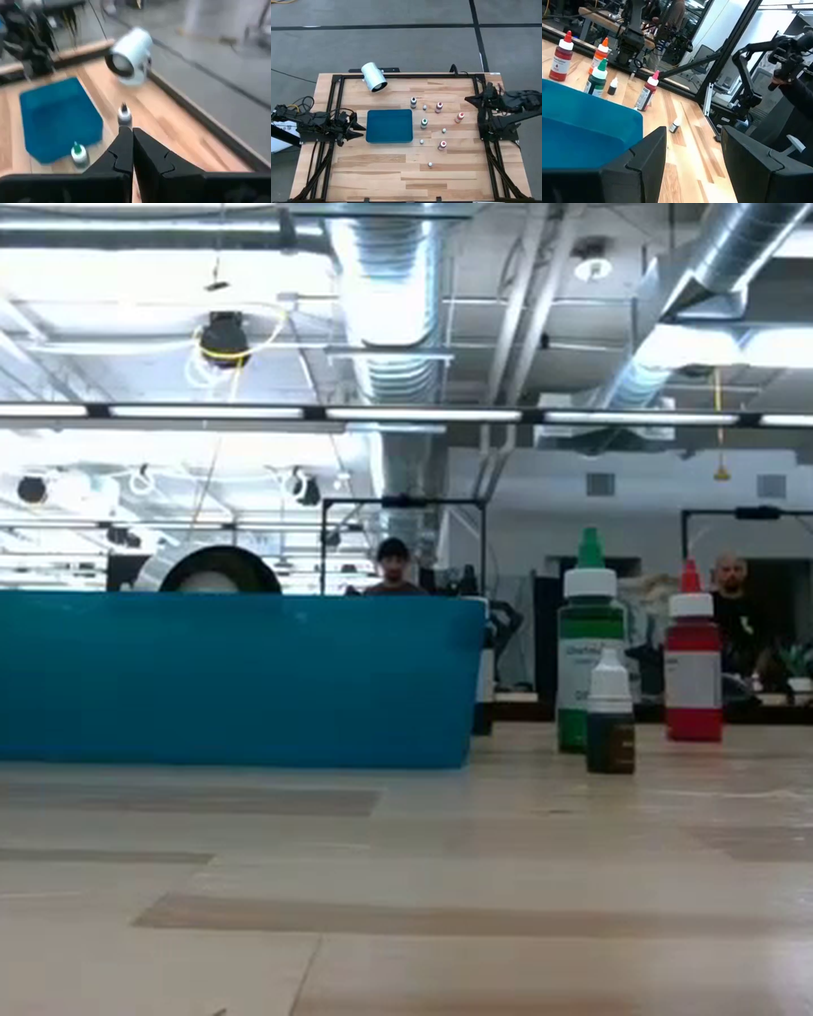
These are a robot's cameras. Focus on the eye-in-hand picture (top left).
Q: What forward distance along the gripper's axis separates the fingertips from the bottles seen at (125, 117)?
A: 28.6 centimetres
